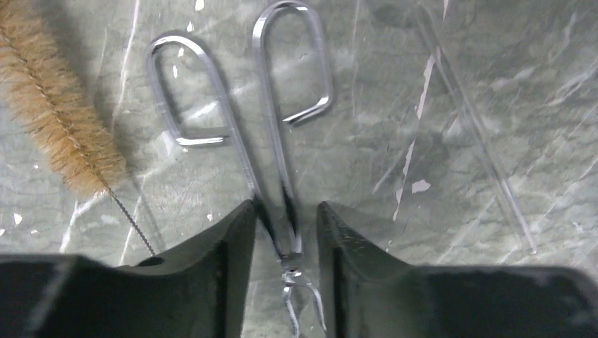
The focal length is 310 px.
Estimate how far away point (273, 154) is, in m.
0.144
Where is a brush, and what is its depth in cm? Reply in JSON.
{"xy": [56, 116], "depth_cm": 12.3}
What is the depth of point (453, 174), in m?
0.147
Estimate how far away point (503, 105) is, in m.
0.136
